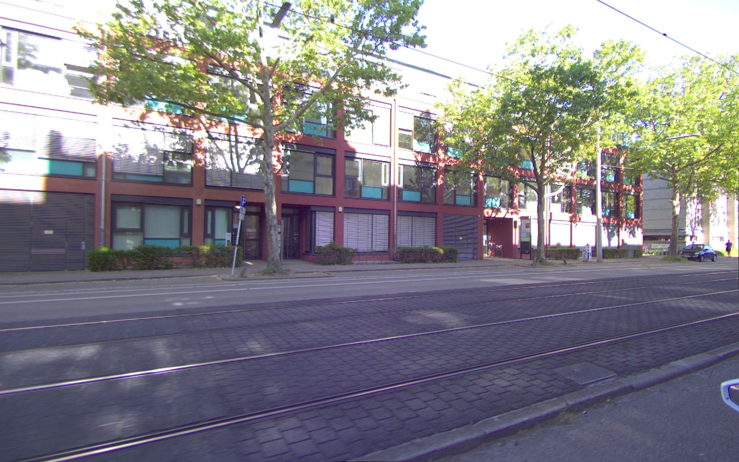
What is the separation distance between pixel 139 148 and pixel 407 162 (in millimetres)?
14960

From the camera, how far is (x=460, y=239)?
2690 cm

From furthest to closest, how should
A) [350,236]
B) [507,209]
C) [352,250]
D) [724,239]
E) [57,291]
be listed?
[724,239] → [507,209] → [350,236] → [352,250] → [57,291]

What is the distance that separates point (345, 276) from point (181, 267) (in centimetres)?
696

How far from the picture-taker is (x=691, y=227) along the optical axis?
45.1 metres

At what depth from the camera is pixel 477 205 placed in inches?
1088

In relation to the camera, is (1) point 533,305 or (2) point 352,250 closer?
(1) point 533,305

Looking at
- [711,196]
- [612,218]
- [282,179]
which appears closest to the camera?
[282,179]

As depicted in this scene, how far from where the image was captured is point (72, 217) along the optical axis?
52.4 ft

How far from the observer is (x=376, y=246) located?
23.5m

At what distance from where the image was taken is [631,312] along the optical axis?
22.6 ft

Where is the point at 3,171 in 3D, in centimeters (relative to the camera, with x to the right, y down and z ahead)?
(-1442, -236, 1483)

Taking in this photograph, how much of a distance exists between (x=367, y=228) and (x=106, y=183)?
13.2 meters

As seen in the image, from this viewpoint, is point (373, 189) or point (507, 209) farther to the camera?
point (507, 209)

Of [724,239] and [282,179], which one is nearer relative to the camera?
[282,179]

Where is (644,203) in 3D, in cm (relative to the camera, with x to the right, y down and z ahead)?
(3356, -365, 4673)

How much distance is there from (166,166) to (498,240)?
77.6 feet

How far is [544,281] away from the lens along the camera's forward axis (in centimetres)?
1189

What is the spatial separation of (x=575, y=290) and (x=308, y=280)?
7.92m

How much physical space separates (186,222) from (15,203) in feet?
20.1

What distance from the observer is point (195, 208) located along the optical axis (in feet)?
59.8

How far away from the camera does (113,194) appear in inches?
656

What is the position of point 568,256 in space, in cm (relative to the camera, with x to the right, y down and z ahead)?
(1498, 168, 2897)
